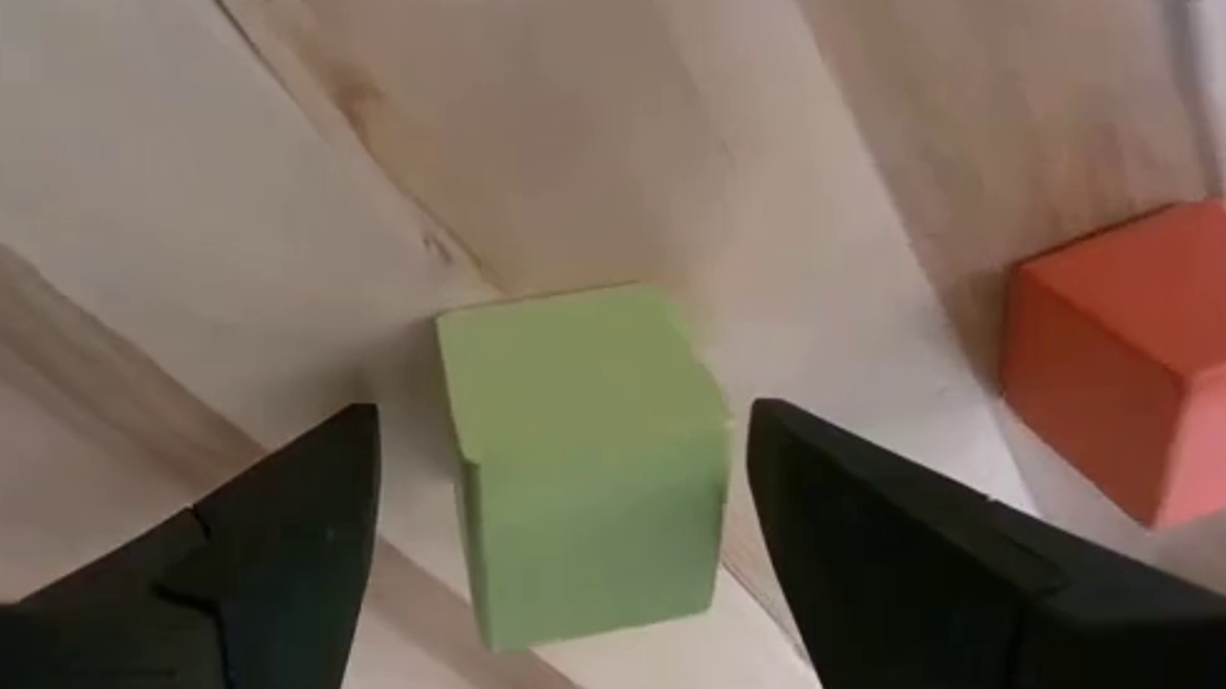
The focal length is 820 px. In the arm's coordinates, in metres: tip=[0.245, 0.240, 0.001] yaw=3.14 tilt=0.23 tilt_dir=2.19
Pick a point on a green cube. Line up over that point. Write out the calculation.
Green cube: at (582, 457)
Spot straight below the gripper: (576, 433)
Offset right in the picture ≈ -0.005 m
Offset up in the picture ≈ 0.015 m, ignoring height (the point only appears below the landing spot because of the viewpoint)
Picture right, in the arm's axes = (cos(yaw), sin(yaw)) = (cos(3.14), sin(3.14)) = (-1.000, 0.002)
Picture up, in the arm's axes = (-sin(yaw), cos(yaw)) = (-0.002, -1.000)
Move = offset right × picture right + offset up × picture up = -0.005 × (-1.000, 0.002) + 0.015 × (-0.002, -1.000) = (0.005, -0.015) m
Target = tip + move = (0.245, 0.240) + (0.005, -0.015) = (0.250, 0.225) m
Distance to move = √(0.005² + (-0.015)²) = 0.016 m
Lined up before moving (within 0.02 m)? 0.016 < 0.02, so yes
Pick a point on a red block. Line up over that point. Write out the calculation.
Red block: at (1159, 354)
Spot straight below the gripper: (576, 433)
Offset right in the picture ≈ 0.069 m
Offset up in the picture ≈ 0.015 m
Picture right, in the arm's axes = (cos(yaw), sin(yaw)) = (cos(3.14), sin(3.14)) = (-1.000, 0.002)
Picture up, in the arm's axes = (-sin(yaw), cos(yaw)) = (-0.002, -1.000)
Move = offset right × picture right + offset up × picture up = 0.069 × (-1.000, 0.002) + 0.015 × (-0.002, -1.000) = (-0.069, -0.015) m
Target = tip + move = (0.245, 0.240) + (-0.069, -0.015) = (0.176, 0.225) m
Distance to move = √((-0.069)² + (-0.015)²) = 0.071 m
Lined up before moving (within 0.02 m)? 0.071 ≥ 0.02, so no
